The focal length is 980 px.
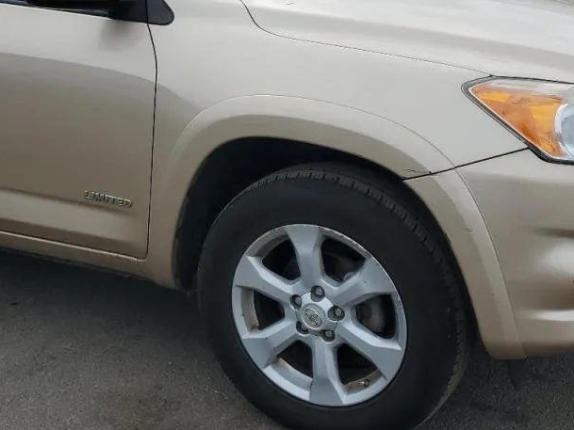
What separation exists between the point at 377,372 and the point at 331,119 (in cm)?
74

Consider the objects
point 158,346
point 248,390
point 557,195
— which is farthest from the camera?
point 158,346

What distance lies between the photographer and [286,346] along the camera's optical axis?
292 centimetres

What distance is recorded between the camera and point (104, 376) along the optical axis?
3.33 m

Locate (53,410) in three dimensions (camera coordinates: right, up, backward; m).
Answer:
(-0.73, -0.61, -3.09)

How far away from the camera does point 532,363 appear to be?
3515 mm

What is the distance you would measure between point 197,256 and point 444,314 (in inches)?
33.8

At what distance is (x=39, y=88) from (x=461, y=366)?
1.53 metres

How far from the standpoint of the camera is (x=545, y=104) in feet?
8.43

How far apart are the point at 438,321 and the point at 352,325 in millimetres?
258

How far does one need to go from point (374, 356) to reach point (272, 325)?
1.10ft

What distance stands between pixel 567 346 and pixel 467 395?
0.70m

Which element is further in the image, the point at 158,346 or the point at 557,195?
the point at 158,346

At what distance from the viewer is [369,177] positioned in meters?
2.73

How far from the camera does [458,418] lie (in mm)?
3125

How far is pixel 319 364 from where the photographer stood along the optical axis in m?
2.88

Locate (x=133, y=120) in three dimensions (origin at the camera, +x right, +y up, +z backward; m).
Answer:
(-0.47, 0.29, -2.96)

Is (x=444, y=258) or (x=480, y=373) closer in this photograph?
(x=444, y=258)

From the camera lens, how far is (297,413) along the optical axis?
2937 millimetres

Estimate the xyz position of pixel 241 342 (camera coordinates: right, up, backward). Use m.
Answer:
(-0.14, -0.38, -2.96)

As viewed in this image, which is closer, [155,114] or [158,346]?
[155,114]

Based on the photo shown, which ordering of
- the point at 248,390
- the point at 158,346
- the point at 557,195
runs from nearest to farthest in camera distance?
the point at 557,195 → the point at 248,390 → the point at 158,346

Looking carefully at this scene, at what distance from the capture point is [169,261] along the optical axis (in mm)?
3076
